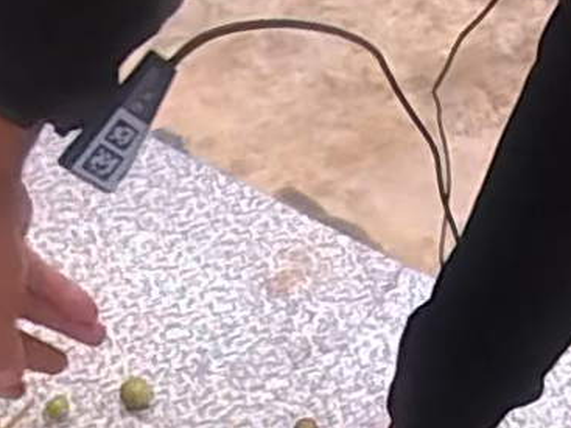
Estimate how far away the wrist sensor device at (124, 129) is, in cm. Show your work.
Edge pixels: (175, 65), (81, 179)
Real size ≈ 7.0 cm
Size in the image = √((175 − 81)² + (179 − 65)²) = 148 px
Focal length ≈ 890 px
Distance from the camera = focal length × real size ÷ size in the image = 890 × 7.0 ÷ 148 = 42.1 cm
